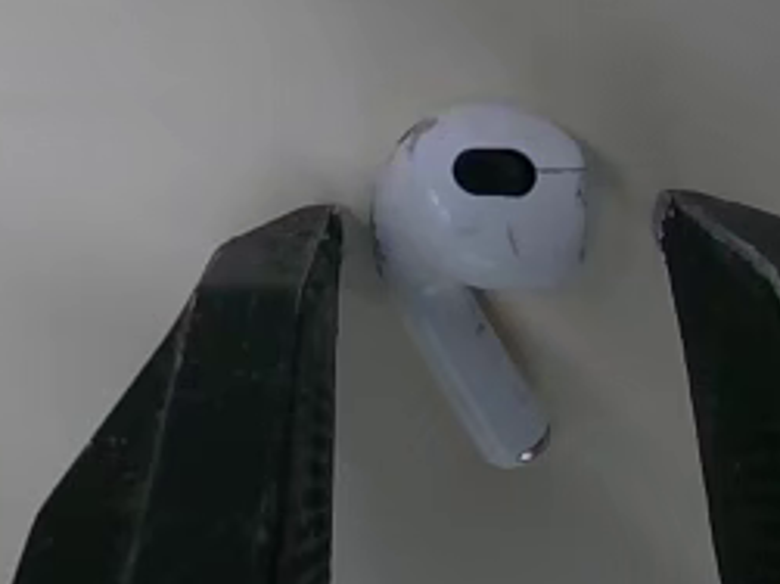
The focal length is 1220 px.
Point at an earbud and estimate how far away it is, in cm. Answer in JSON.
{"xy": [480, 194], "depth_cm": 10.0}
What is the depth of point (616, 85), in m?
0.10
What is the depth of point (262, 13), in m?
0.10
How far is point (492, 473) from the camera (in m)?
0.11
